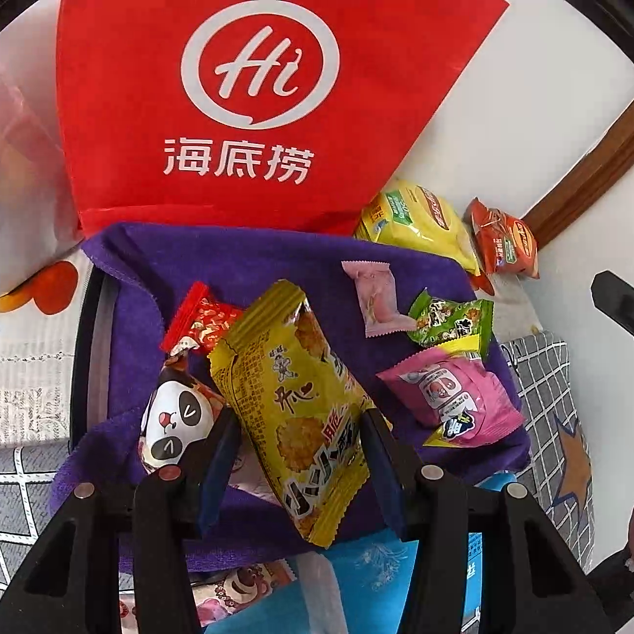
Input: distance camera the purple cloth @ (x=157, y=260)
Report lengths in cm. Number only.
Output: 18.8
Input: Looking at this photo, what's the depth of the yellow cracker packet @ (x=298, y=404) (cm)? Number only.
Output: 9.2
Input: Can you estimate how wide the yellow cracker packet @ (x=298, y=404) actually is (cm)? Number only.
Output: 4.2
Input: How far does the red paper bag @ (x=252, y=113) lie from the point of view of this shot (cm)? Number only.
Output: 13.3
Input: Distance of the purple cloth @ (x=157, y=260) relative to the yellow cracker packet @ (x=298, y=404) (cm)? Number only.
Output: 15.6
